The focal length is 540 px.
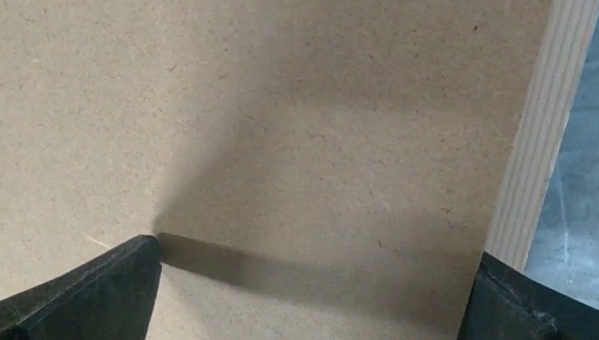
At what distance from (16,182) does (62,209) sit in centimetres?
1.9

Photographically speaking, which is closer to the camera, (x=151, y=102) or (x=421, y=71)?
(x=421, y=71)

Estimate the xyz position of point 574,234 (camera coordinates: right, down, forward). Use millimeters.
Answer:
(81, 19, 156)

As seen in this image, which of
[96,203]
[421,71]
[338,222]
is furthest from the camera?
[96,203]

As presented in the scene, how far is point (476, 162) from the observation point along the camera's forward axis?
0.109 m

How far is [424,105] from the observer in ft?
0.359

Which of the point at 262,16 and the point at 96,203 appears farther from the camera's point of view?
the point at 96,203

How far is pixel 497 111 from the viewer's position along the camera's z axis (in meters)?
0.104

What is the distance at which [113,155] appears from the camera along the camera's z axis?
0.491 ft

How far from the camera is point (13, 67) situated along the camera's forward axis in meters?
0.156

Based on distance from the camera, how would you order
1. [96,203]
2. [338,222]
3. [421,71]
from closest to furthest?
[421,71] → [338,222] → [96,203]

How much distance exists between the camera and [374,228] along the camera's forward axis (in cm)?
12.4

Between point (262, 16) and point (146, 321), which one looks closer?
point (262, 16)

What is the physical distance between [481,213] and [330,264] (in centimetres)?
3.9

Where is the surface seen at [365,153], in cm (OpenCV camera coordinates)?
(1.5, -0.4, 11.9)

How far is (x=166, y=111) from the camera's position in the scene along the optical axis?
0.137 m

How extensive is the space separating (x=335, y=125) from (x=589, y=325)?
6.3 cm

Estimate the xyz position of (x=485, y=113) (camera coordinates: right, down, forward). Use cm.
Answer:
(3.7, -1.1, 10.5)

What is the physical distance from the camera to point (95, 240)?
164 millimetres

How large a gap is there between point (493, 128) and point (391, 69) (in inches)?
0.93

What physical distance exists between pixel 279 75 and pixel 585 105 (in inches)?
3.28

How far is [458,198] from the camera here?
0.372ft
